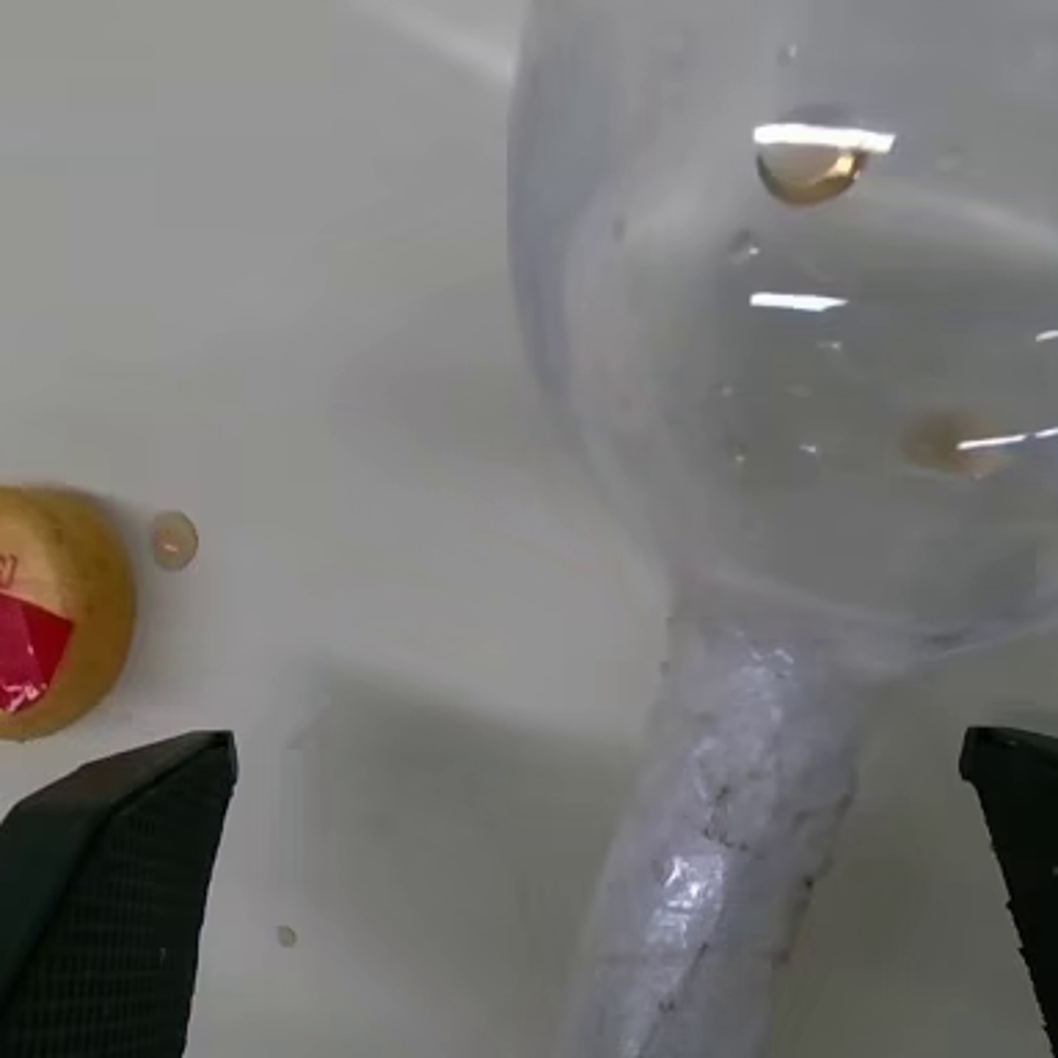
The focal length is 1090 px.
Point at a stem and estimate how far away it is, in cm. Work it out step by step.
Location: (717, 861)
Edges: (583, 961), (768, 1014)
Size in pixels = √((768 - 583)² + (1014 - 961)²) = 192 px
Actual size ≈ 1.9 cm
Depth = focal length · actual size / size in pixels = 1090 · 1.9 / 192 = 10.8 cm
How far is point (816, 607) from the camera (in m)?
0.100
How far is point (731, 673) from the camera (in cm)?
10.3
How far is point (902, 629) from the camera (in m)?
0.097
